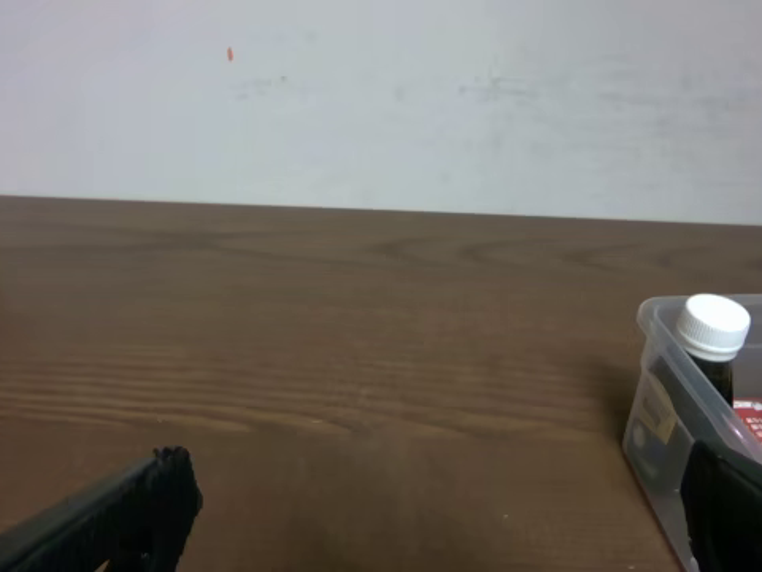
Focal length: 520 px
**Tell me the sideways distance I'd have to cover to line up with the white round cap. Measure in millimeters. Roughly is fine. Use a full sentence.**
The left/right gap between the gripper fingers and the white round cap measures 135 millimetres to the right.

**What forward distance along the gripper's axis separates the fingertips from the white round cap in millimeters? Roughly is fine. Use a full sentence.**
In the pointing direction, the distance still to close between the jaws and the white round cap is 140 millimetres.

